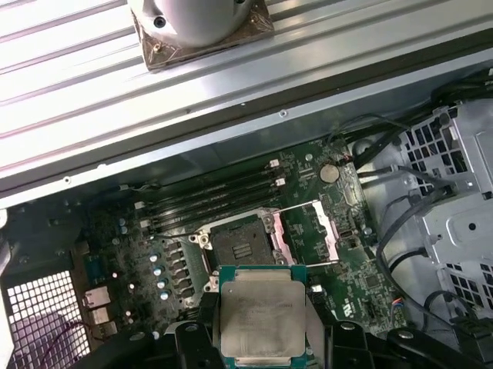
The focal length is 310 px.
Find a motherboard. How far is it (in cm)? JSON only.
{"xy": [288, 207], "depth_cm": 32.9}
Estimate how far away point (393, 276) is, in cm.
33.5
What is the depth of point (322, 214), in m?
0.326
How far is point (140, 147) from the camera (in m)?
0.185
